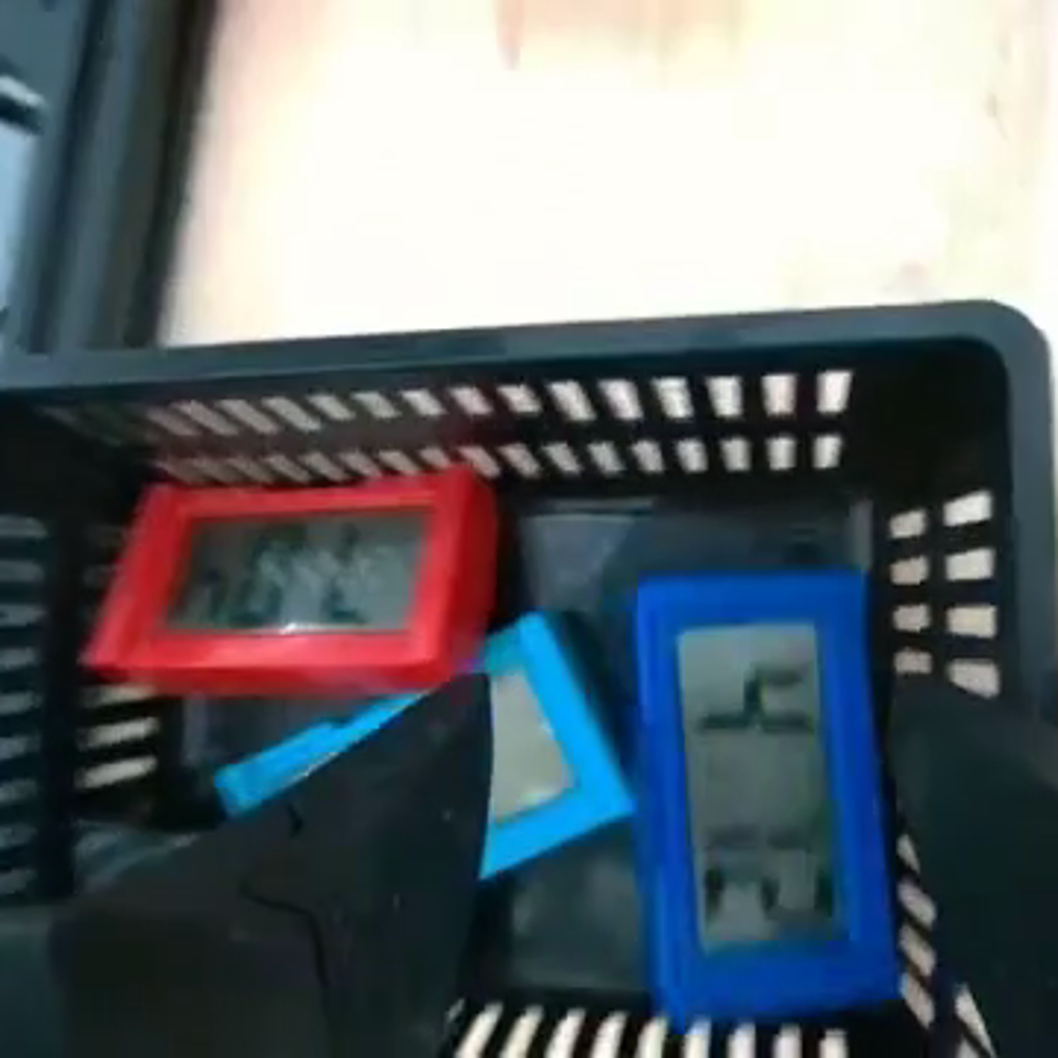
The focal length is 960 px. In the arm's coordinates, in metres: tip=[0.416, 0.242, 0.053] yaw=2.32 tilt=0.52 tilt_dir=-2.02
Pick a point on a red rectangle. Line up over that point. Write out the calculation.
Red rectangle: pixel (289, 577)
Where the gripper would land: (712, 697)
Error right in the picture ≈ -0.064 m
Error up in the picture ≈ 0.017 m
Picture right, in the arm's axes = (cos(yaw), sin(yaw)) = (cos(2.32), sin(2.32)) = (-0.681, 0.732)
Picture up, in the arm's axes = (-sin(yaw), cos(yaw)) = (-0.732, -0.681)
Move = error right × picture right + error up × picture up = -0.064 × (-0.681, 0.732) + 0.017 × (-0.732, -0.681) = (0.031, -0.058) m
Target = tip + move = (0.416, 0.242) + (0.031, -0.058) = (0.447, 0.184) m
Length of the move = √(0.031² + (-0.058)²) = 0.066 m
Already lined up (within 0.02 m)? 0.066 ≥ 0.02, so no
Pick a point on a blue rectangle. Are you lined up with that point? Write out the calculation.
Blue rectangle: pixel (759, 792)
Where the gripper would land: (712, 697)
Error right in the picture ≈ 0.006 m
Error up in the picture ≈ -0.014 m
Picture right, in the arm's axes = (cos(yaw), sin(yaw)) = (cos(2.32), sin(2.32)) = (-0.681, 0.732)
Picture up, in the arm's axes = (-sin(yaw), cos(yaw)) = (-0.732, -0.681)
Move = error right × picture right + error up × picture up = 0.006 × (-0.681, 0.732) + (-0.014) × (-0.732, -0.681) = (0.006, 0.014) m
Target = tip + move = (0.416, 0.242) + (0.006, 0.014) = (0.422, 0.256) m
Length of the move = √(0.006² + 0.014²) = 0.015 m
Lined up (within 0.02 m)? 0.015 < 0.02, so yes
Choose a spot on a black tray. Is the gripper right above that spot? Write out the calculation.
Black tray: pixel (941, 442)
Where the gripper would land: (712, 697)
Error right in the picture ≈ 0.031 m
Error up in the picture ≈ 0.032 m
Picture right, in the arm's axes = (cos(yaw), sin(yaw)) = (cos(2.32), sin(2.32)) = (-0.681, 0.732)
Picture up, in the arm's axes = (-sin(yaw), cos(yaw)) = (-0.732, -0.681)
Move = error right × picture right + error up × picture up = 0.031 × (-0.681, 0.732) + 0.032 × (-0.732, -0.681) = (-0.045, 0.001) m
Target = tip + move = (0.416, 0.242) + (-0.045, 0.001) = (0.371, 0.243) m
Length of the move = √((-0.045)² + 0.001²) = 0.045 m
Lined up (within 0.02 m)? 0.045 ≥ 0.02, so no
